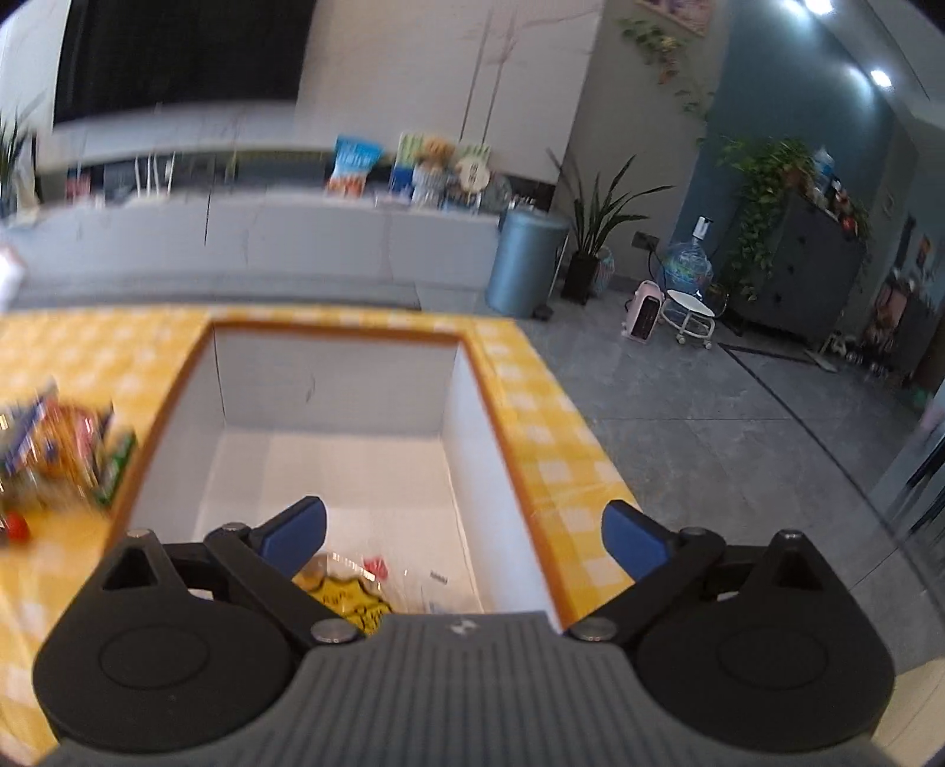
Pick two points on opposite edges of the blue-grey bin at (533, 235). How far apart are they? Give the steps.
Actual size ≈ 23.0 cm
Edges: (496, 255), (554, 273)
Size in pixels = √((554 - 496)² + (273 - 255)²) = 61 px
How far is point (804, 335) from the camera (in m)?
2.404
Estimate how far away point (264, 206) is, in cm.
142.6
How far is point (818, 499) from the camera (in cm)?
112.5
